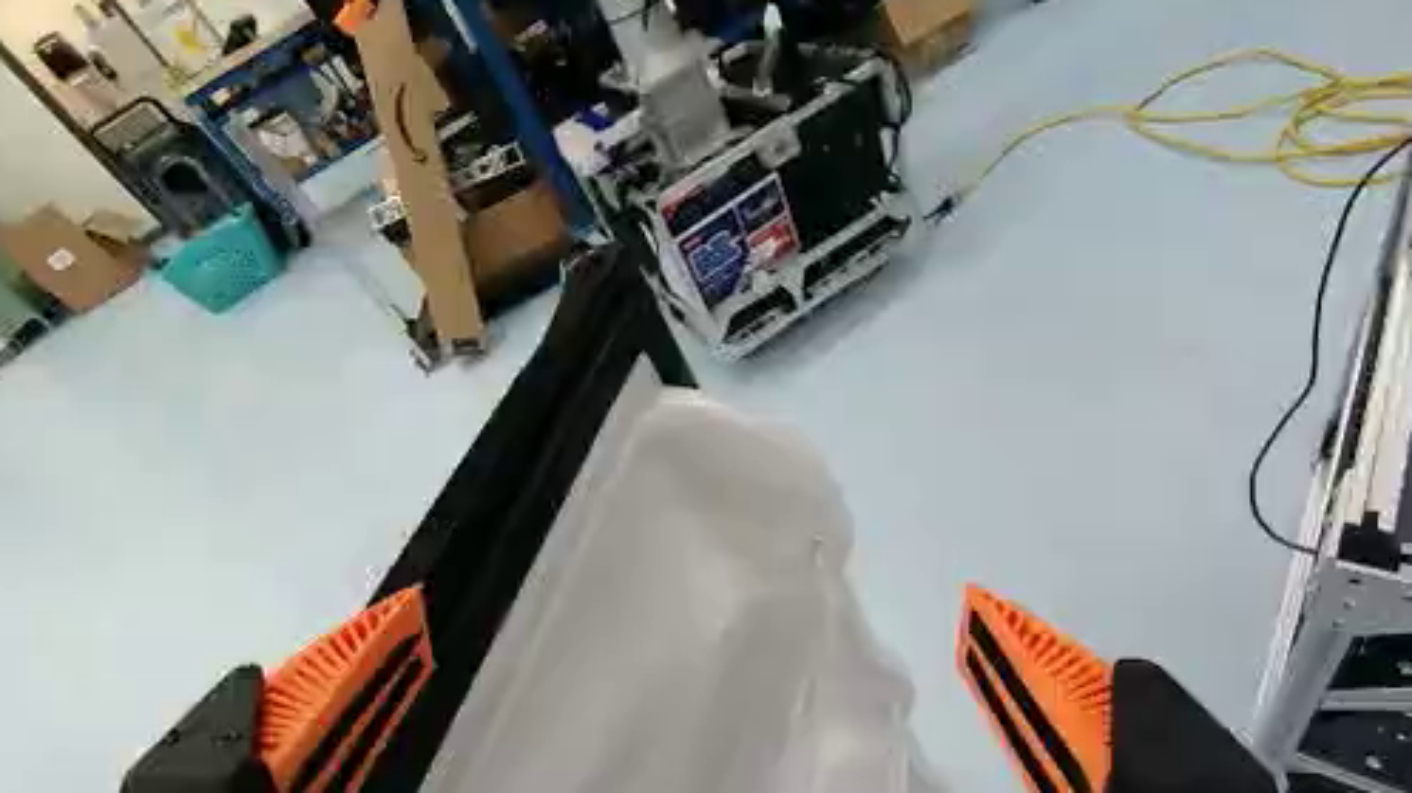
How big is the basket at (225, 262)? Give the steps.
Real size ≈ 48.7 cm
Edges: (182, 291), (265, 236)
Size in the image = √((265 − 182)² + (291 − 236)²) = 100 px
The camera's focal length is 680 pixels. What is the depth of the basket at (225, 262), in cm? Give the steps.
Distance from the camera = focal length × real size ÷ size in the image = 680 × 48.7 ÷ 100 = 331.2 cm
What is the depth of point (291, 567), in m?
1.697
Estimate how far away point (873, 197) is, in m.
1.463
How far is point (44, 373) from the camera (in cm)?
424.5
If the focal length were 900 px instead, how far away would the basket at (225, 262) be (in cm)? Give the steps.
Distance from the camera = focal length × real size ÷ size in the image = 900 × 48.7 ÷ 100 = 438.3 cm
